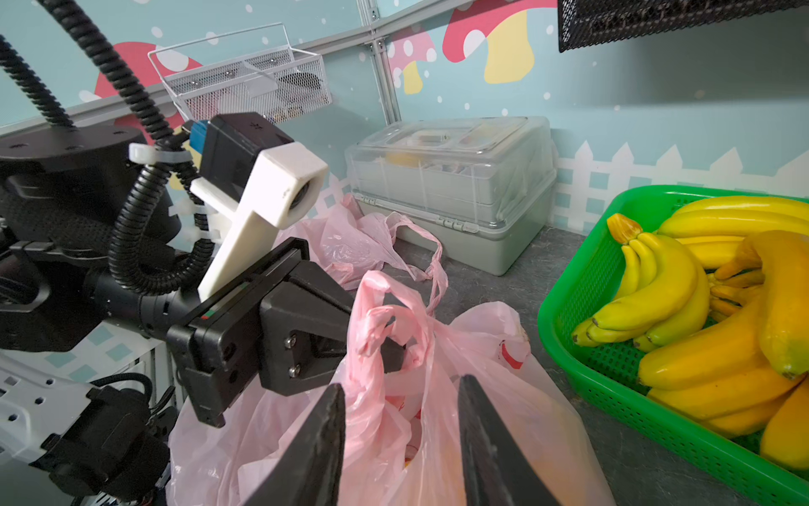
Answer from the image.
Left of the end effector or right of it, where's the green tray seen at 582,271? That's right.
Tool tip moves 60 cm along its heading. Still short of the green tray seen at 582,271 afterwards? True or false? false
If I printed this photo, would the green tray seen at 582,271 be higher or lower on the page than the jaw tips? The green tray seen at 582,271 is higher in the photo.
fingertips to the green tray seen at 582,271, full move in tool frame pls Go 24.1 cm to the right, 10.8 cm down and 26.0 cm forward.
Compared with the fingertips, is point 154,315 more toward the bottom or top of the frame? Point 154,315 is nearer the top of the frame than the fingertips.
